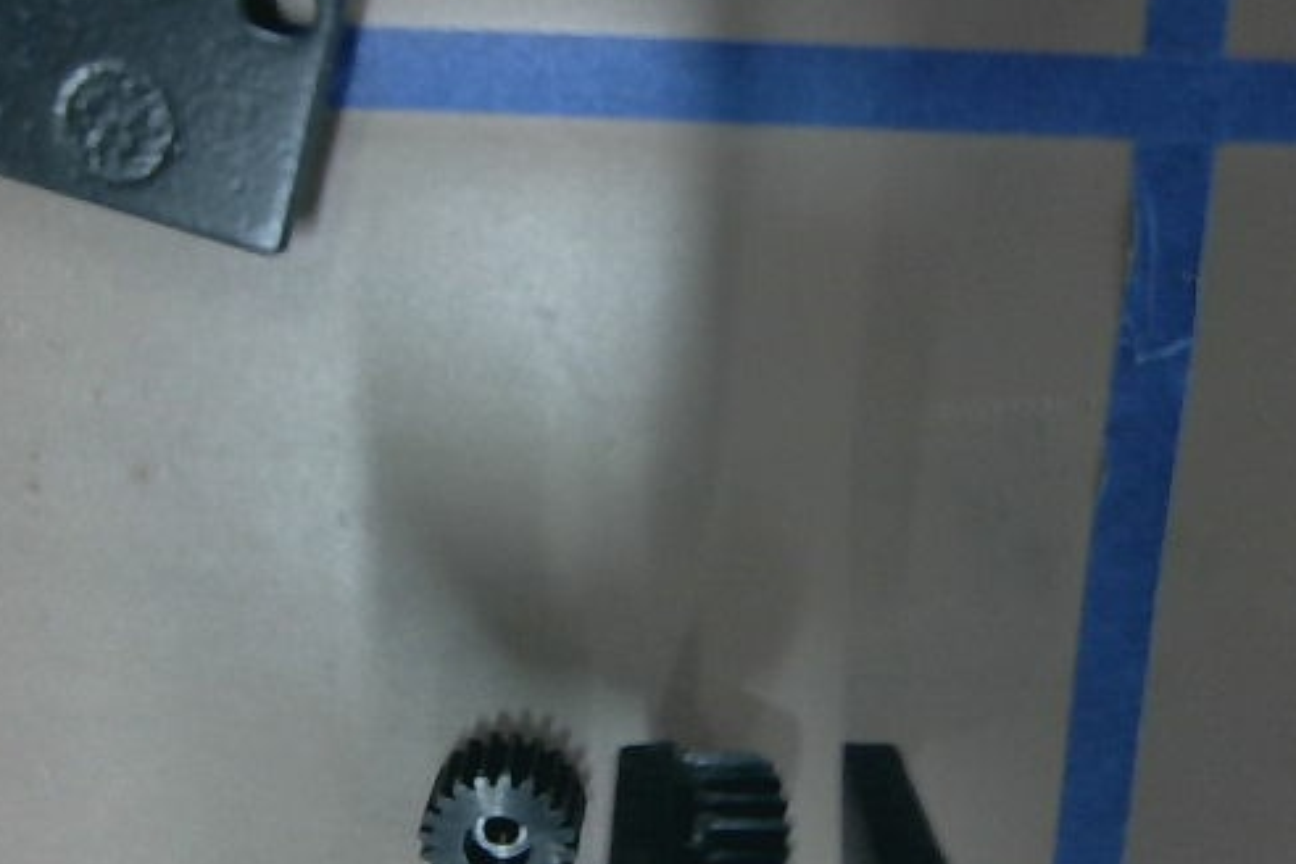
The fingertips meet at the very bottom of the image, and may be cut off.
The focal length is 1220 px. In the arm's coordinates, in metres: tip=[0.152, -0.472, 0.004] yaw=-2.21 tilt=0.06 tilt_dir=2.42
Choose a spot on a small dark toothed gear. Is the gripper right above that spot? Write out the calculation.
Small dark toothed gear: pixel (507, 807)
Going straight down, the gripper lands at: (757, 822)
Gap right in the picture ≈ -0.033 m
Gap up in the picture ≈ 0.001 m
Picture right, in the arm's axes = (cos(yaw), sin(yaw)) = (cos(-2.21), sin(-2.21)) = (-0.597, -0.803)
Picture up, in the arm's axes = (-sin(yaw), cos(yaw)) = (0.803, -0.597)
Move = gap right × picture right + gap up × picture up = -0.033 × (-0.597, -0.803) + 0.001 × (0.803, -0.597) = (0.021, 0.026) m
Goal = tip + move = (0.152, -0.472) + (0.021, 0.026) = (0.173, -0.446) m
Length of the move = √(0.021² + 0.026²) = 0.033 m
Lined up (within 0.02 m)? 0.033 ≥ 0.02, so no
